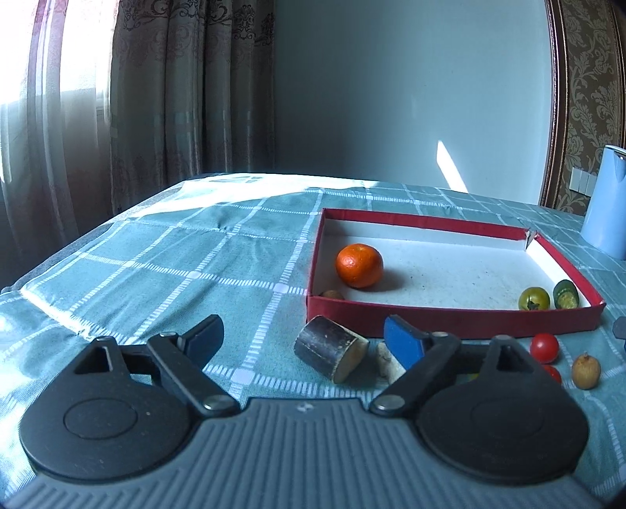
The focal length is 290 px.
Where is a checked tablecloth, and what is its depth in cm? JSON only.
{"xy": [157, 274], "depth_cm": 27.0}
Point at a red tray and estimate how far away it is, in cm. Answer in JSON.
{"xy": [450, 317], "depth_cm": 18.6}
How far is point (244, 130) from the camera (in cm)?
115.8
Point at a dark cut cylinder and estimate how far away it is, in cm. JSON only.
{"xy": [331, 349], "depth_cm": 16.0}
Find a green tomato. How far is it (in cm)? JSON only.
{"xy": [533, 298], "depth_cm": 20.2}
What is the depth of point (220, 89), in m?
0.896
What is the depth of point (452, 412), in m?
0.052
